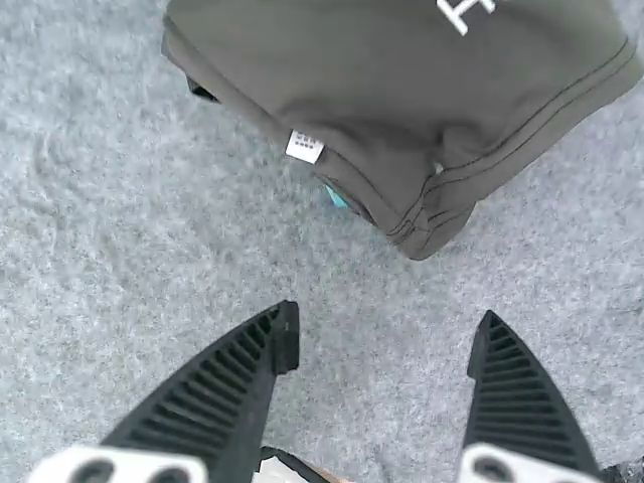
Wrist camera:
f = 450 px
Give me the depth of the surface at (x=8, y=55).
23.7 cm
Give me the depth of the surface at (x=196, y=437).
8.2 cm
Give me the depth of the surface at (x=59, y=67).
23.9 cm
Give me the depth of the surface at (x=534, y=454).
7.8 cm
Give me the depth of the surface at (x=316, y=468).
28.3 cm
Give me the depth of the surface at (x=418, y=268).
26.6 cm
